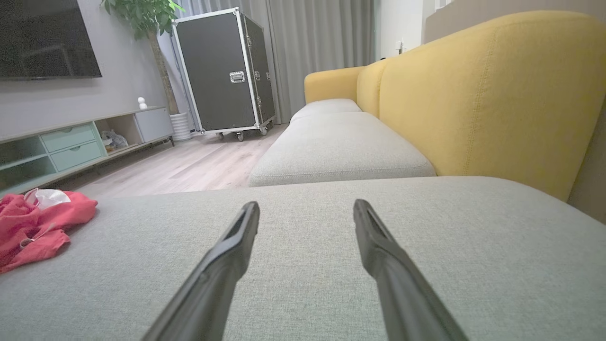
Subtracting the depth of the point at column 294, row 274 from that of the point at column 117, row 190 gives 145 cm.
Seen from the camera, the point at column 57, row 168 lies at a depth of 165 cm.
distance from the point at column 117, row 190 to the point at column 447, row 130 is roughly 207 cm
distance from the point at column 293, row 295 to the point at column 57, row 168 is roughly 232 cm
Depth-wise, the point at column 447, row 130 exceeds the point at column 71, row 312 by 38 cm.
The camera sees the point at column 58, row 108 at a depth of 194 cm.
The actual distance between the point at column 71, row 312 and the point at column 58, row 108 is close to 269 cm.
